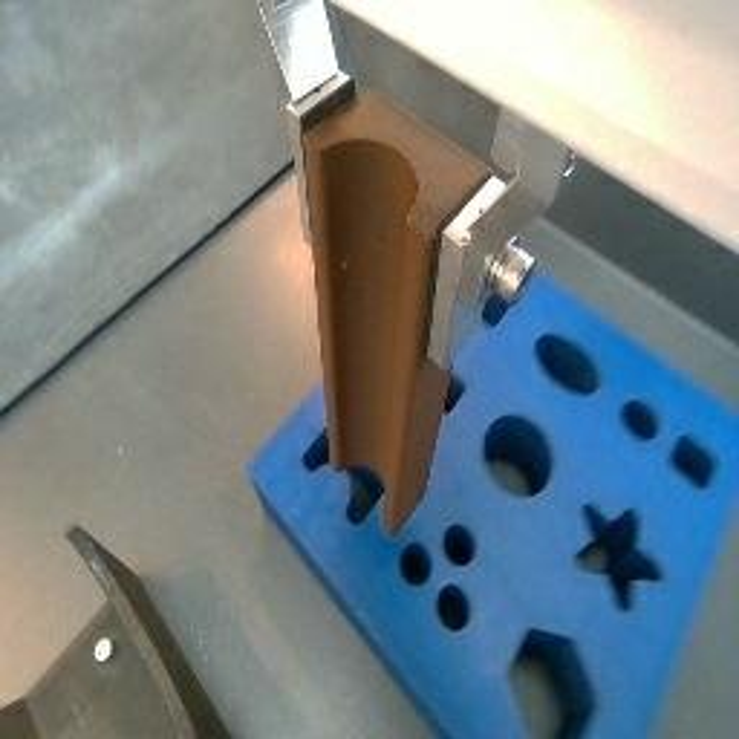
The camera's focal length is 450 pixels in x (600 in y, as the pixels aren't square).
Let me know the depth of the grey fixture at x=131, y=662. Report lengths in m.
About 0.279 m.
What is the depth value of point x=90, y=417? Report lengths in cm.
Around 36.2 cm.
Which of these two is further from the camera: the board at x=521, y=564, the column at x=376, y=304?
The board is the more distant one.
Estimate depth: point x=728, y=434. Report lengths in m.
Point x=728, y=434 sits about 0.276 m away.
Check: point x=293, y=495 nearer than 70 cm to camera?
yep
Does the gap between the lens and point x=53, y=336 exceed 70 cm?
nope
